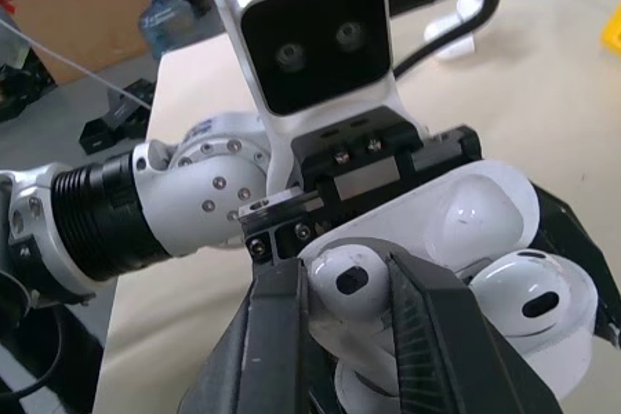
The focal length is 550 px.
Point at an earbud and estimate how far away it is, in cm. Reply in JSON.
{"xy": [523, 290], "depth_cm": 10.2}
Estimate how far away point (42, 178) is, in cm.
24.4
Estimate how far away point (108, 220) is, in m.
0.24
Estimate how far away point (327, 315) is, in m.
0.10
